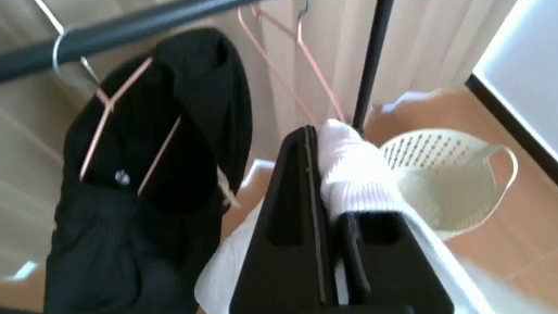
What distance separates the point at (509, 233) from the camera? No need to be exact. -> 138 cm
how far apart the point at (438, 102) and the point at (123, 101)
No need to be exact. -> 163 cm
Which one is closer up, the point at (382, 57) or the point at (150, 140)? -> the point at (150, 140)
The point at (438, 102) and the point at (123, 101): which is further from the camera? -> the point at (438, 102)
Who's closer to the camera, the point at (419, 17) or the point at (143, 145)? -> the point at (143, 145)
